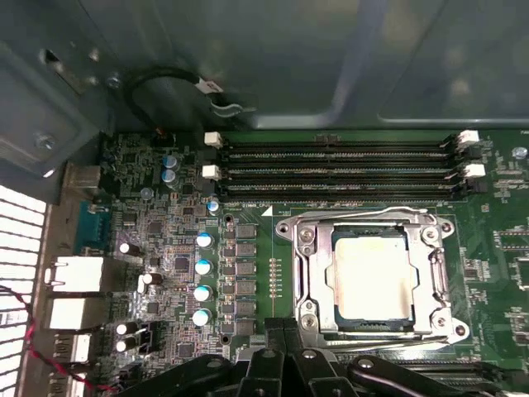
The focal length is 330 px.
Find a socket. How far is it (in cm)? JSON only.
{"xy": [369, 276], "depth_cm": 17.5}
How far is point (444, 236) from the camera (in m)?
0.187
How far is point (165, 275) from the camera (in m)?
0.185
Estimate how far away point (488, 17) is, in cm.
12.4
